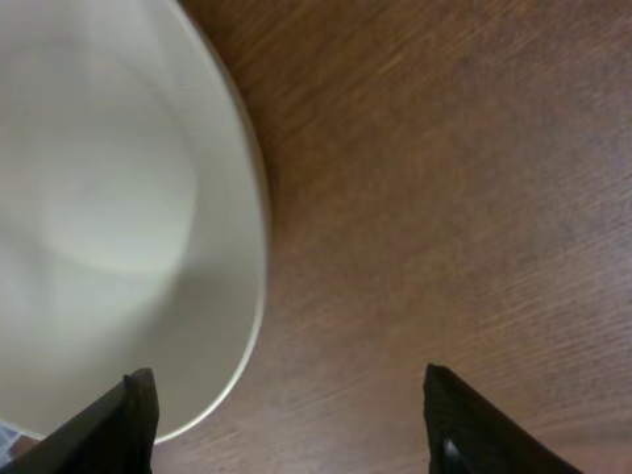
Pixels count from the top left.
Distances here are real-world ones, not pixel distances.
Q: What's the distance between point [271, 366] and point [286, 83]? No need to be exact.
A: 0.12 m
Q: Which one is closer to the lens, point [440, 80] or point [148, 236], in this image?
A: point [440, 80]
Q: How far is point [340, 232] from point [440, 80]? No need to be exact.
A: 0.06 m
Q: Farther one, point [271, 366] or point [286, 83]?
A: point [271, 366]
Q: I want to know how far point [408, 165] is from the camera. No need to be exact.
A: 0.15 m
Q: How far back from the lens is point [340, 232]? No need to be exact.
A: 0.16 m
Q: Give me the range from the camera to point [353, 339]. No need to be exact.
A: 0.18 m
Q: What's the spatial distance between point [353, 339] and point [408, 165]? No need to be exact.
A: 0.08 m
